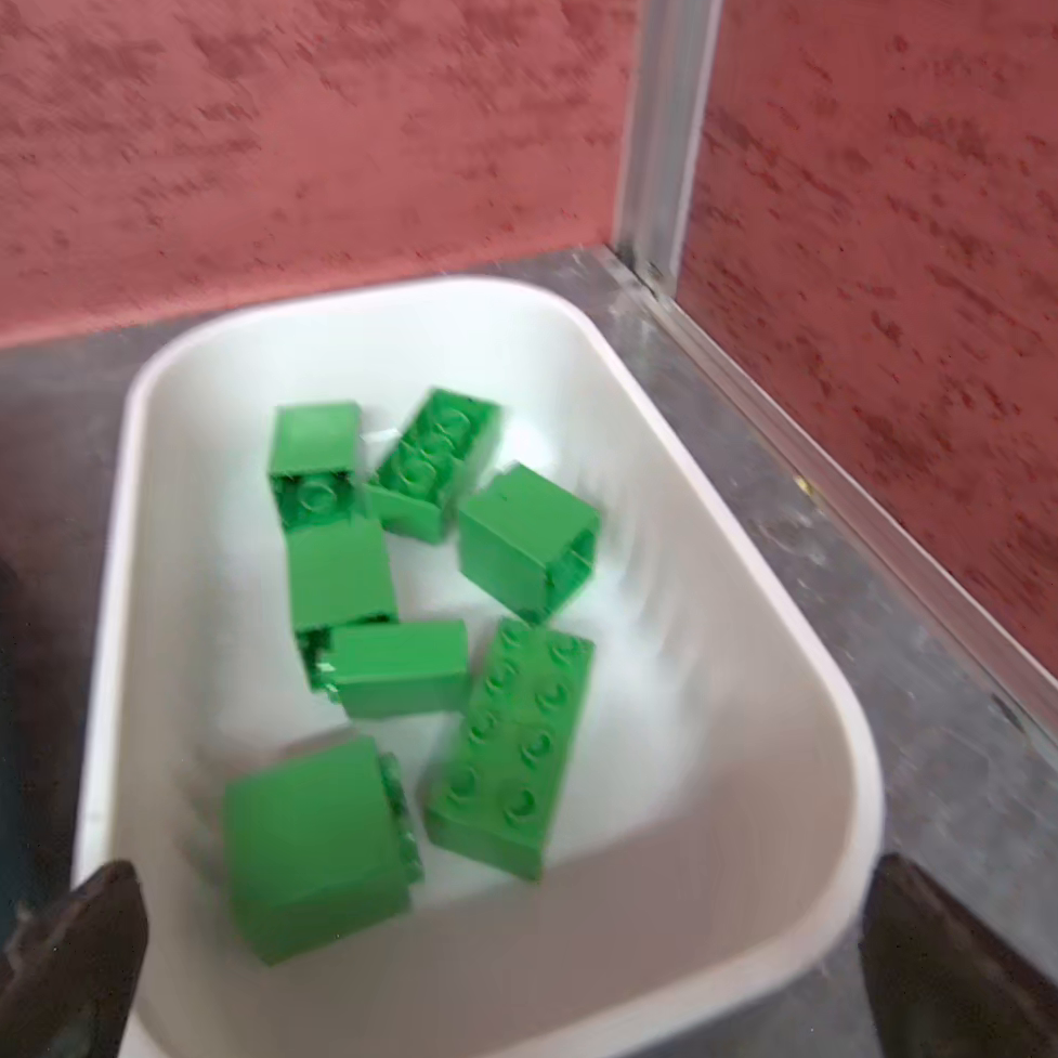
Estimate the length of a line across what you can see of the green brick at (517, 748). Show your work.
Real span: about 3.1 cm
Edge pixels: (456, 733), (567, 761)
Apparent span = sqrt((567 - 456)^2 + (761 - 733)^2) = 114 px
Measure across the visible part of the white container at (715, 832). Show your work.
Real span: about 16.4 cm
Edge pixels: (82, 778), (802, 617)
Apparent span = sqrt((802 - 82)^2 + (778 - 617)^2) = 738 px
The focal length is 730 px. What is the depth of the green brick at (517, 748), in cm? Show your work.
Distance = focal length * real span / apparent span = 730 * 3.1 / 114 = 19.9 cm
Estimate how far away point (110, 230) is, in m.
0.400
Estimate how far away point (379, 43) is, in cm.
39.0
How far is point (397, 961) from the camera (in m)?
0.184
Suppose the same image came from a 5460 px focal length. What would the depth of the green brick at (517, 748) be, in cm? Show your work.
Distance = focal length * real span / apparent span = 5460 * 3.1 / 114 = 148.5 cm
